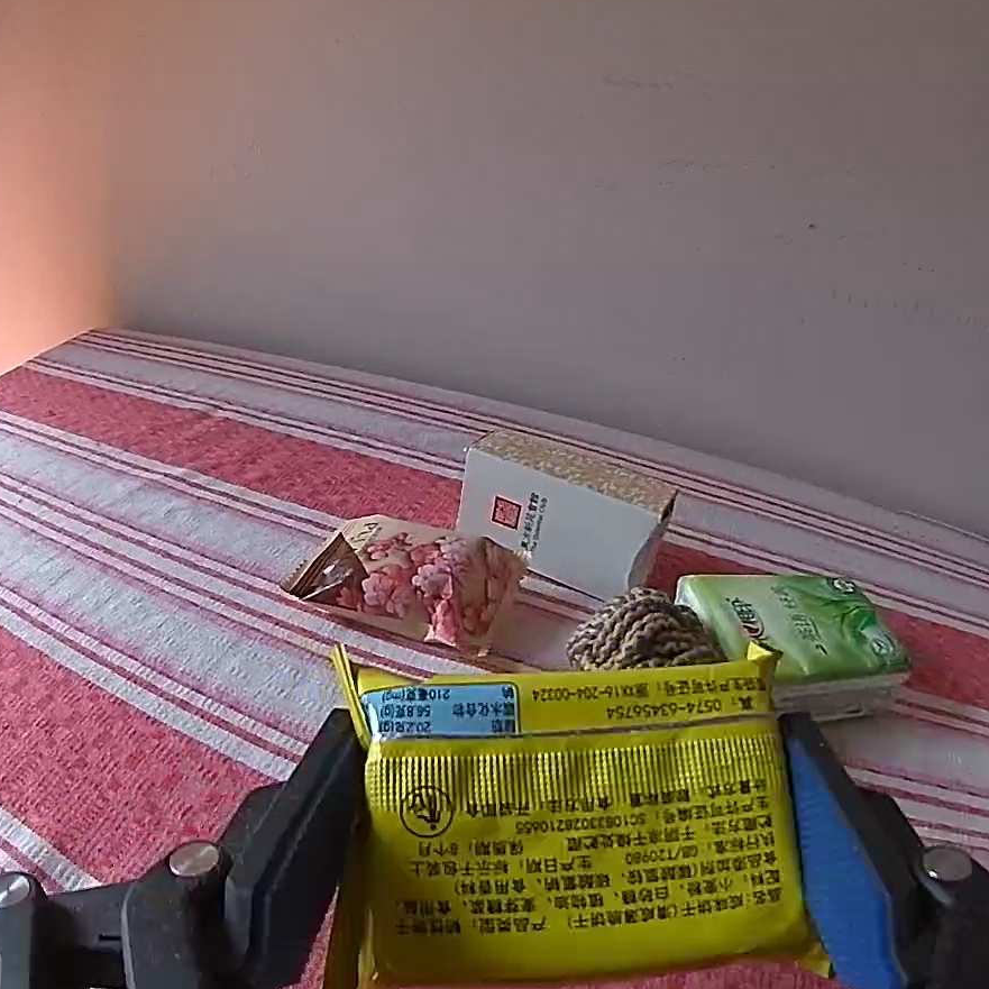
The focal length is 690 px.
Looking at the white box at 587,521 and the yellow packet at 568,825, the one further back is the white box.
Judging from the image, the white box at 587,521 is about 76 millimetres long.
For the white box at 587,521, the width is 47 millimetres.
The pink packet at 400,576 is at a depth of 215 millimetres.
